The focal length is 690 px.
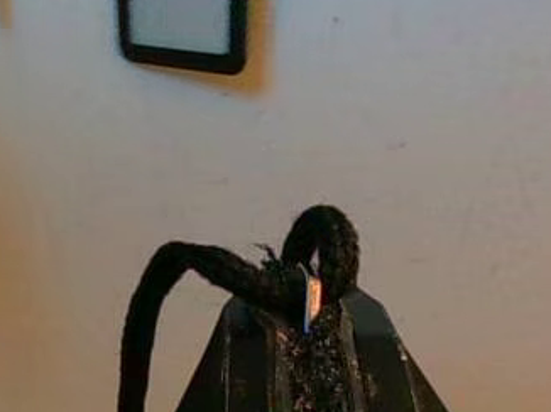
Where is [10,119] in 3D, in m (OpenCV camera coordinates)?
(-0.124, -0.041, 0.312)

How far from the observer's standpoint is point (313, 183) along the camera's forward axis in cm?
28.3

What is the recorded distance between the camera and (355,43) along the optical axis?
256mm

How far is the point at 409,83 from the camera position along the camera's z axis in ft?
0.842

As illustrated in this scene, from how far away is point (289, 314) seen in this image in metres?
0.089

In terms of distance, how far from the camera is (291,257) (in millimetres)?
98

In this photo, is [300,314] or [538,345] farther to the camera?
[538,345]

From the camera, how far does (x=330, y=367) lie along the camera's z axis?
82 millimetres

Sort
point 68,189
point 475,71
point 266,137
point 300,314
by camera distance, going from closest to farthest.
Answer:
point 300,314, point 475,71, point 266,137, point 68,189

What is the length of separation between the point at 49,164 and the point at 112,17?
0.261ft

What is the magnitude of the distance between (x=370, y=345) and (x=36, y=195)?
273 mm

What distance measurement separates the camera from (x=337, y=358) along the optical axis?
0.083 metres

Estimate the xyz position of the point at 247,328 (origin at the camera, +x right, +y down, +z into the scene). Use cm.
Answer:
(-0.4, 1.6, 8.8)

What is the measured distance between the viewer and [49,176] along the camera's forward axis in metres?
0.319

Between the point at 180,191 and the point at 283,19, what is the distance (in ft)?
0.292

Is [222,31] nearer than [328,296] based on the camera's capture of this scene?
No

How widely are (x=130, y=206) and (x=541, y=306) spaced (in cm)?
17.9

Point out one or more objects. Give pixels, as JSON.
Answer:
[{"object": "looped black cord", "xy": [217, 272]}]
